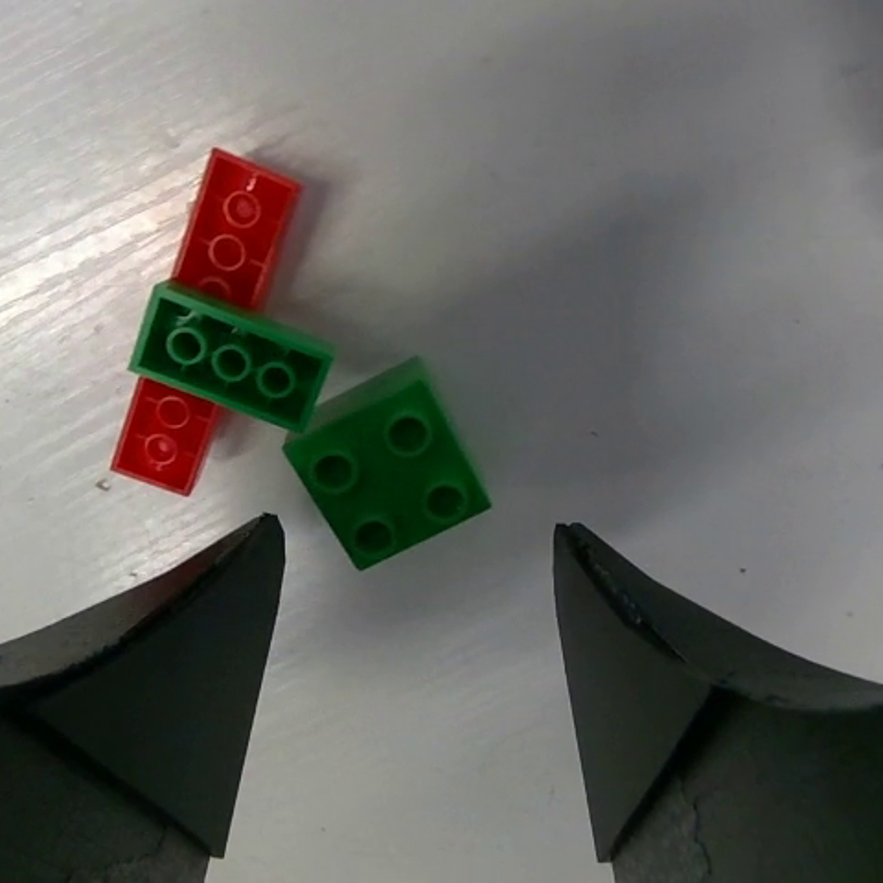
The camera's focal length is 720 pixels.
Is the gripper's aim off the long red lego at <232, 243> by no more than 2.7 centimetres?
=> Nope
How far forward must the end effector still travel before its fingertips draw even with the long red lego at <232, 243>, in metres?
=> Along where the gripper points, the separation between its tips and the long red lego at <232, 243> is 0.028 metres.
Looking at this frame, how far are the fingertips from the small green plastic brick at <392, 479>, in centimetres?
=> Measured from the fingertips, the small green plastic brick at <392, 479> is 1.4 centimetres away.
